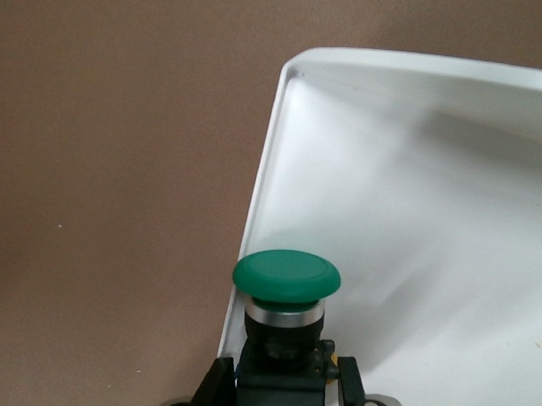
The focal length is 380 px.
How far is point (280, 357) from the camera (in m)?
0.136
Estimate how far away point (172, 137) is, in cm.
22.5
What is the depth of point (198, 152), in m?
0.227
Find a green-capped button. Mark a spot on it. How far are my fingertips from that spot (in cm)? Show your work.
Where the fingertips would meet: at (284, 376), depth ≈ 16.4 cm
Green-capped button: at (293, 276), depth ≈ 13.3 cm
Forward = object depth − fingertip depth = 13.3 − 16.4 = -3.1 cm
Right of the fingertips ≈ 0.5 cm
Down from the fingertips ≈ -4.6 cm
Distance = √(forward² + right² + down²) = √((-3.1)² + 0.5² + (-4.6)²) = 5.6 cm
